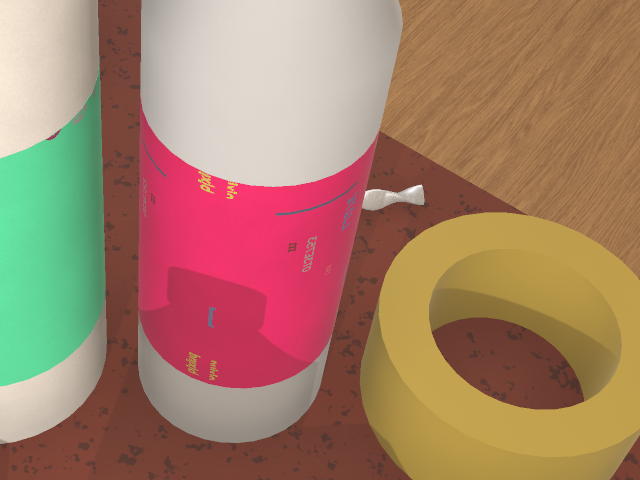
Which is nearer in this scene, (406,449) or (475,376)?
(406,449)

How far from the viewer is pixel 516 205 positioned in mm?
1607

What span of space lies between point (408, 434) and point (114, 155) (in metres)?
0.201

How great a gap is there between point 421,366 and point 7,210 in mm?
166

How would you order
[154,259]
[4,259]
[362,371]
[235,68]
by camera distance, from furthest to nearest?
[362,371], [154,259], [4,259], [235,68]

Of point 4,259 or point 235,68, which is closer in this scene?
point 235,68

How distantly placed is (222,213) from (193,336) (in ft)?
0.227

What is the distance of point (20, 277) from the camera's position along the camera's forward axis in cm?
37.2

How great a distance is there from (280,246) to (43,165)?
0.250ft

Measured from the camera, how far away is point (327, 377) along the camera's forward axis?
18.92 inches

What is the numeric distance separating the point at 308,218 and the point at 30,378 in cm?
12.9

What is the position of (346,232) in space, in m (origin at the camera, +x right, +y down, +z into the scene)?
(0.009, -0.002, 0.383)

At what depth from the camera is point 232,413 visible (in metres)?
0.439

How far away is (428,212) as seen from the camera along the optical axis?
1.793ft

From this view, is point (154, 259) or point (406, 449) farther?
point (406, 449)

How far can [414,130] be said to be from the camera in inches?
66.00

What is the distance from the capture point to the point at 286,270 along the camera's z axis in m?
0.375

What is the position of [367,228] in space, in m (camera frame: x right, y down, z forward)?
(0.022, -0.005, 0.535)

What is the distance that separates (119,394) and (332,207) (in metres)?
0.150

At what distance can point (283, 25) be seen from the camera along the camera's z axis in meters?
0.305

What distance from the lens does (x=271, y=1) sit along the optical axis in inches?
11.88

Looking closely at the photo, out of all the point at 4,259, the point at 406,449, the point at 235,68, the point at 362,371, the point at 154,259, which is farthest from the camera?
the point at 362,371

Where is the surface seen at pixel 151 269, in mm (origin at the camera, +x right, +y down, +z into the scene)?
(-58, 10, 399)
